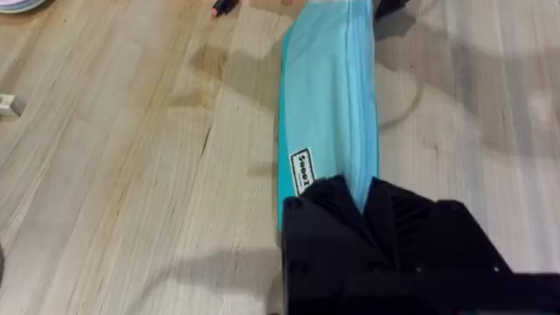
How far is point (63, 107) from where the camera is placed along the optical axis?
12.38 inches

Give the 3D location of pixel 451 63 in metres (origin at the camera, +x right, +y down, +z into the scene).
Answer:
(0.178, -0.100, 0.326)

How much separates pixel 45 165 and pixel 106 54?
0.130 meters

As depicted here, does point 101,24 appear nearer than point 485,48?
No

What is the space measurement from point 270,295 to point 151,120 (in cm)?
19.4

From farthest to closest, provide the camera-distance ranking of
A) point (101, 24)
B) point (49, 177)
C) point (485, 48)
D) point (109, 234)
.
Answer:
point (101, 24), point (485, 48), point (49, 177), point (109, 234)

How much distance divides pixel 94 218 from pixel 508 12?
0.469 meters

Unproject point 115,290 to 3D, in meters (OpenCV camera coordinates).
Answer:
(-0.127, 0.102, 0.249)

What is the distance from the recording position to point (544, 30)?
341 mm

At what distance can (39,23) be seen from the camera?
1.172 ft

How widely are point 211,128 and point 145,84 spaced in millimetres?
87

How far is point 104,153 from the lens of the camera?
0.966 ft

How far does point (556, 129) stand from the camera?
0.296m

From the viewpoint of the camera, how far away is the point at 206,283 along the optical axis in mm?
249

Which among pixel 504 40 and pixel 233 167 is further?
pixel 504 40

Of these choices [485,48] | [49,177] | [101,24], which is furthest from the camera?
[101,24]

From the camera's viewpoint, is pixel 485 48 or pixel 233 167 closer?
pixel 233 167

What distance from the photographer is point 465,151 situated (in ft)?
0.946

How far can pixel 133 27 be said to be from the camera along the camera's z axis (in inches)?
13.86

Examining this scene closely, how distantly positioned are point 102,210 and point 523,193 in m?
0.361

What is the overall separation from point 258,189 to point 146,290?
0.389 feet

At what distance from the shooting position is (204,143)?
29.6 centimetres

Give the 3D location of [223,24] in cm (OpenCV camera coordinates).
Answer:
(-5.9, -15.1, 35.1)
